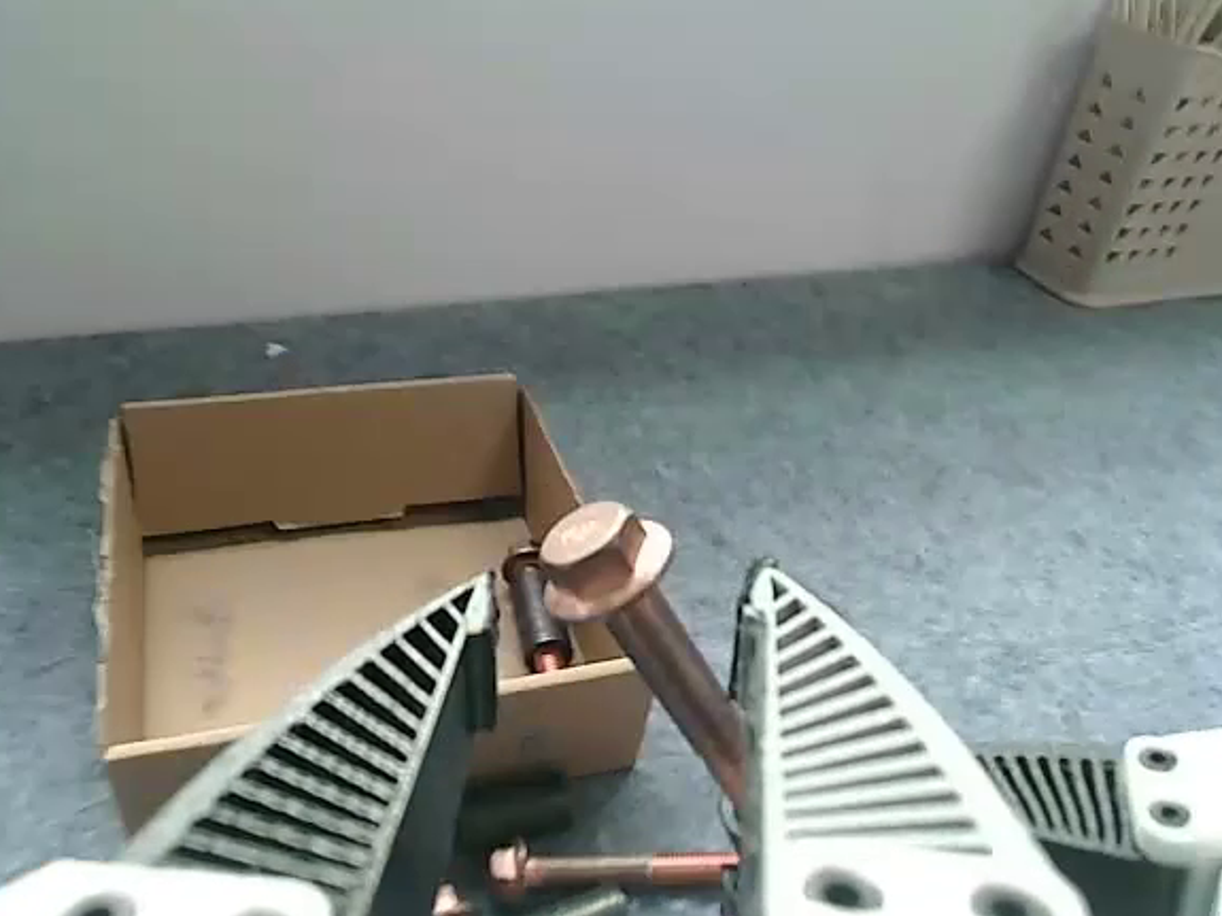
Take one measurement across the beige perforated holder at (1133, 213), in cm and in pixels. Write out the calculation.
True size ~ 15.5 cm
Edges: (1116, 302), (1187, 44)
Size in pixels = sqrt((1187 - 1116)**2 + (302 - 44)**2) = 268 px
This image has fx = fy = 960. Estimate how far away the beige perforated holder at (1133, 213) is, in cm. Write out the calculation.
Depth = focal length * true size / size in pixels = 960 * 15.5 / 268 = 55.5 cm
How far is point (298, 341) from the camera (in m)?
0.489
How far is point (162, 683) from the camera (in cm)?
31.3
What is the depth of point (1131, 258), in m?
0.589
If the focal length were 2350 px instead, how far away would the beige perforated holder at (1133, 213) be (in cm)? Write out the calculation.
Depth = focal length * true size / size in pixels = 2350 * 15.5 / 268 = 135.9 cm
